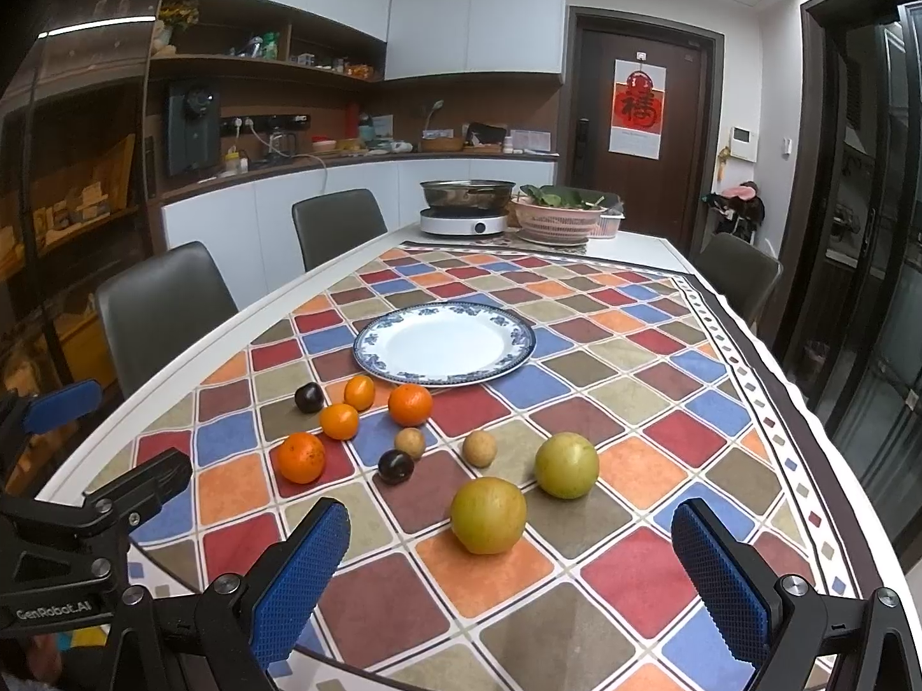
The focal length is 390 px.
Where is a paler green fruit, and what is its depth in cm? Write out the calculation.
Position in the image: (567, 467)
Edges: (566, 432), (566, 499)
Span in the image = 499 - 432 = 67 px
Real span ≈ 4.7 cm
Distance from the camera = focal length · real span / span in the image = 390 · 4.7 / 67 = 27.4 cm
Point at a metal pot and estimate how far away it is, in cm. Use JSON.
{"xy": [474, 194], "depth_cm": 88.3}
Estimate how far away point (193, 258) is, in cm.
71.2
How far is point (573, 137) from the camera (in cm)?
207.2
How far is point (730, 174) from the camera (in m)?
1.885
